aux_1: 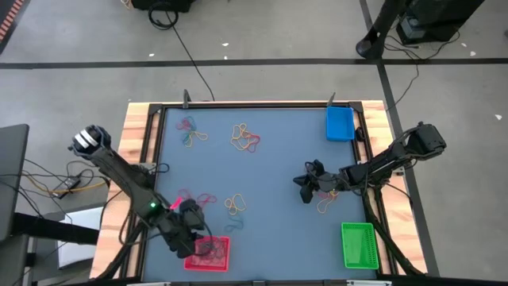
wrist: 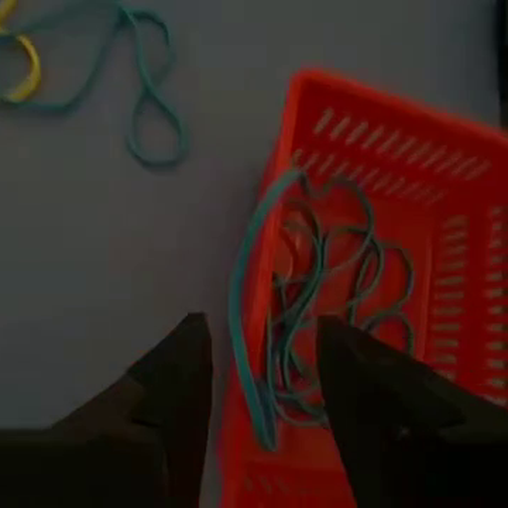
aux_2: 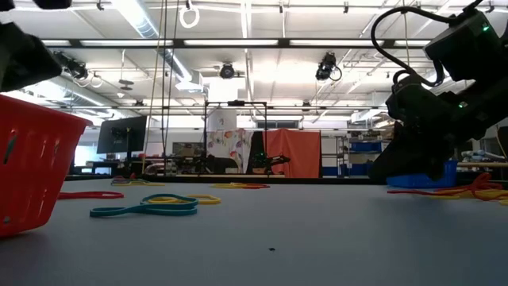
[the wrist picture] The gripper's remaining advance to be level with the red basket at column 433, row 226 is 11 cm.
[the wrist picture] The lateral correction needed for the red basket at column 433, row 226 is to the right.
